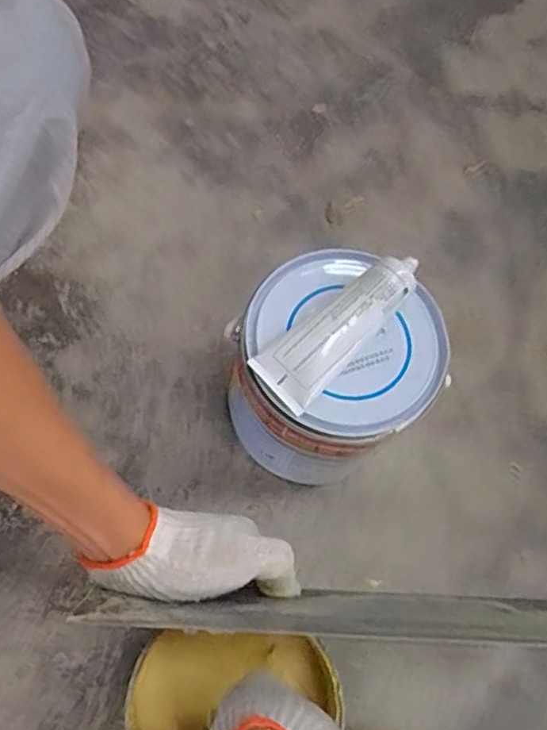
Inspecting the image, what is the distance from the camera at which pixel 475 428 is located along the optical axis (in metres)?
0.622

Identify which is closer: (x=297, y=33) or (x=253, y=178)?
(x=253, y=178)

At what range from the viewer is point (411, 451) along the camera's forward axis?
0.595 meters

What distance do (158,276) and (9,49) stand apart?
0.382 metres

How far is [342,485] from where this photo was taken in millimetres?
572

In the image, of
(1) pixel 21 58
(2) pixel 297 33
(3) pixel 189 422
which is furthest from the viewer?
(2) pixel 297 33

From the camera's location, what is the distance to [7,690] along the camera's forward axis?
48.4 centimetres

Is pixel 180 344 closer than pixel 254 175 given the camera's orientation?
Yes

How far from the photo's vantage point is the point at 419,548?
1.844ft

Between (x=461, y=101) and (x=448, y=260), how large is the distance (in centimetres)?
23.1

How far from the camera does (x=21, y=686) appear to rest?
1.595ft

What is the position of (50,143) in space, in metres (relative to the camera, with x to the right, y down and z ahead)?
(-0.112, -0.109, 0.303)

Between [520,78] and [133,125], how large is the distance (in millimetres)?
491

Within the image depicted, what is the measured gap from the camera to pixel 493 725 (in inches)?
20.44

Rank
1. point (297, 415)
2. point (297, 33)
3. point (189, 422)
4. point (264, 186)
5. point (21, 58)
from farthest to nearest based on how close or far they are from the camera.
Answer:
point (297, 33) → point (264, 186) → point (189, 422) → point (297, 415) → point (21, 58)

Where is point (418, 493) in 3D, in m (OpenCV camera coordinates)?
(0.137, 0.125, 0.583)

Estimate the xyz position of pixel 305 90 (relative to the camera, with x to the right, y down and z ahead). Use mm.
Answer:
(36, -334, 776)

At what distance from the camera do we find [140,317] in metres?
0.629

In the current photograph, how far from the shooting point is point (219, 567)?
1.146ft

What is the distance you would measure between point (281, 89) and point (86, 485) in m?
0.610

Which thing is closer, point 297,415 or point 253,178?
point 297,415

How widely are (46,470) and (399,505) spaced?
1.182 feet

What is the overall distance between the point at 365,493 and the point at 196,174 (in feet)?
1.331
